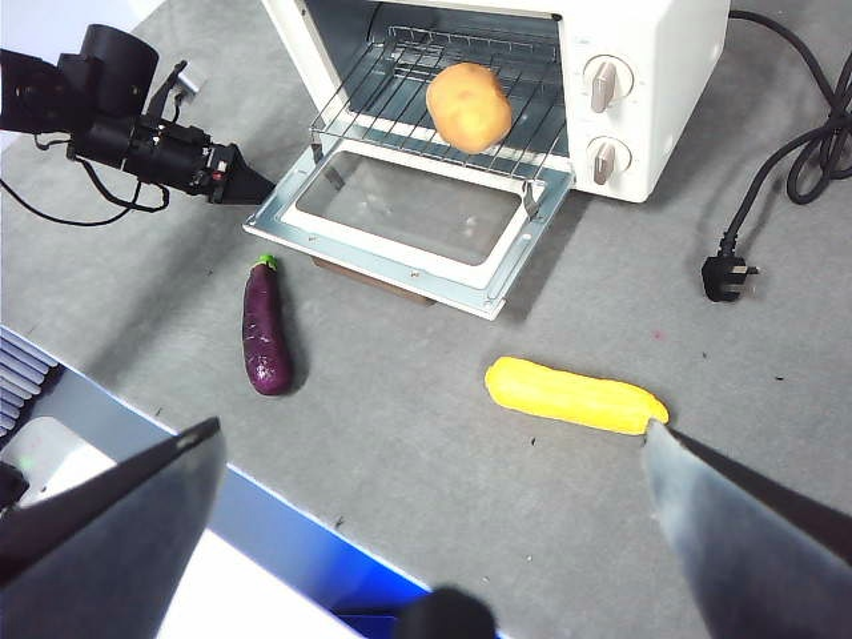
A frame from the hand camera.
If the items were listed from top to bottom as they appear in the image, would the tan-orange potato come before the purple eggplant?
yes

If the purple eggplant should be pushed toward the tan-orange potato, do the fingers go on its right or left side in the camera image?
left

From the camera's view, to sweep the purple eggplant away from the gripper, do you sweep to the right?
no

